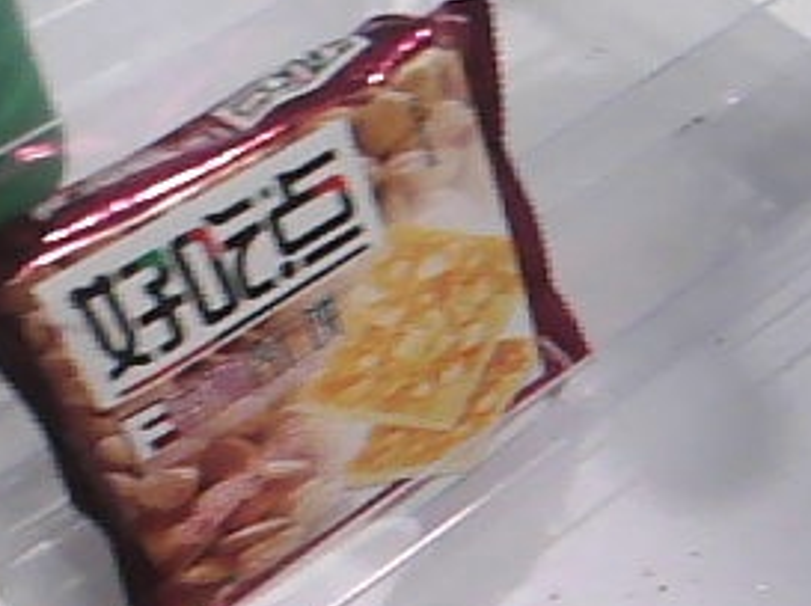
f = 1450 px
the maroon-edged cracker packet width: 14 centimetres
